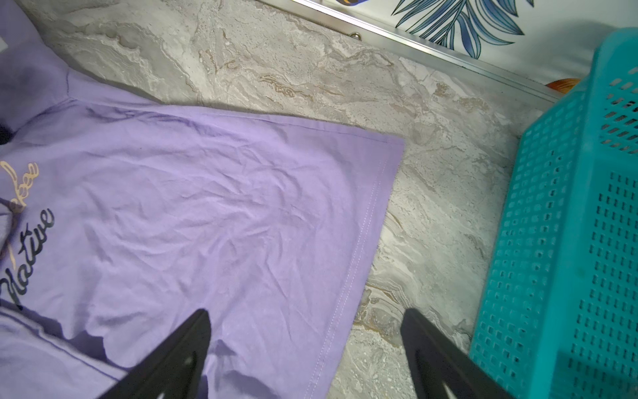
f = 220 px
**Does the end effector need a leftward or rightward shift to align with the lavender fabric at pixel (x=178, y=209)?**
Easy: left.

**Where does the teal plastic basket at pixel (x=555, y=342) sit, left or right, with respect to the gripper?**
The teal plastic basket? right.

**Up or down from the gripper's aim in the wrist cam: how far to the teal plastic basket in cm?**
Shift 6.7 centimeters down to line up.

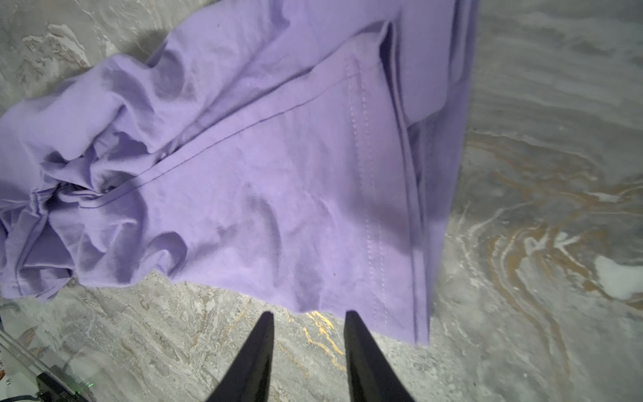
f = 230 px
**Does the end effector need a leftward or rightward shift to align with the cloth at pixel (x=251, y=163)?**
Easy: left.

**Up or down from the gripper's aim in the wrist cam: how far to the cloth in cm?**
Shift 4.1 centimeters up to line up.

